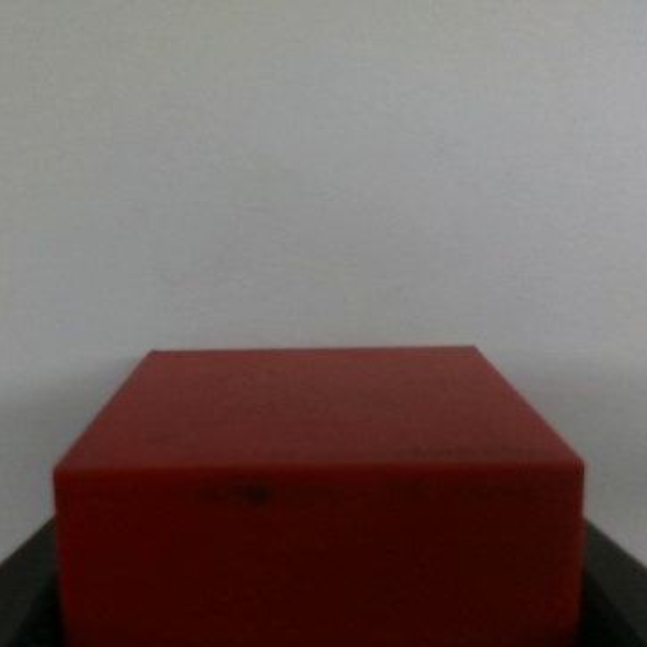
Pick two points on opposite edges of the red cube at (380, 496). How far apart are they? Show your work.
True size ≈ 5.2 cm
Endpoints: (56, 496), (581, 496)
Size in the image = 581 - 56 = 525 px
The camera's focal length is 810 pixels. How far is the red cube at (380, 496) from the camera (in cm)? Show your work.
Depth = focal length × true size / size in the image = 810 × 5.2 / 525 = 8.0 cm
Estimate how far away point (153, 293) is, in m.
0.123
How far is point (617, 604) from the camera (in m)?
0.081
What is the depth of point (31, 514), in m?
0.123
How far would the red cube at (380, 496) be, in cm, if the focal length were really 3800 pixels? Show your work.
Depth = focal length × true size / size in the image = 3800 × 5.2 / 525 = 37.6 cm
